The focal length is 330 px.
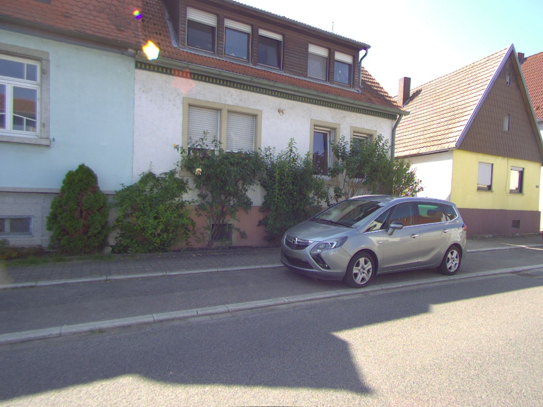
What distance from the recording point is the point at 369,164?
382 inches

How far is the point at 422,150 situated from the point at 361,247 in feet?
35.5

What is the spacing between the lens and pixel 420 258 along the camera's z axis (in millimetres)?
6953

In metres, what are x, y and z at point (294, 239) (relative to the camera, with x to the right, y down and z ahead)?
(0.43, 0.65, 6.25)

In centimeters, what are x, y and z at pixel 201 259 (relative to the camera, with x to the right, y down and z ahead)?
(-152, 117, 725)

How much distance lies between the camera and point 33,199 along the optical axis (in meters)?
7.15

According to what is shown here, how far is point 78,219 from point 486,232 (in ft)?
53.0

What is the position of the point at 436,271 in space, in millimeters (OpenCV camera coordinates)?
(3691, 1462, 7493)

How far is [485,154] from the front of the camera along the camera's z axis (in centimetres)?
1520

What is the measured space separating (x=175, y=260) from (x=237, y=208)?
2.83 m

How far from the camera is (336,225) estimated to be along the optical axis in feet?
20.3

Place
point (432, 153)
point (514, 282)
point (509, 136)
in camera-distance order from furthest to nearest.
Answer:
point (509, 136)
point (432, 153)
point (514, 282)

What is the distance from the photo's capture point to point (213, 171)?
848 centimetres

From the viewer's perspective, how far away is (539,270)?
820 cm

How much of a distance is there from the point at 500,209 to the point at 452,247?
10.8m

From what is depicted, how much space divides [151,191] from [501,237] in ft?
45.0

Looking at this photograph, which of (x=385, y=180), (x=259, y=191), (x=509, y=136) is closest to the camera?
(x=259, y=191)

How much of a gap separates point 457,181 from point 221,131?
10.7m

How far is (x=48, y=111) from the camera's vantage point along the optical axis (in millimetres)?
7235

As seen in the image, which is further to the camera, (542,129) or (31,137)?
(542,129)

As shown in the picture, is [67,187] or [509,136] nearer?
[67,187]

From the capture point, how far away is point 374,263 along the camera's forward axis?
20.5 feet

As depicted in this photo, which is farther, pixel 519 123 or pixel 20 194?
pixel 519 123
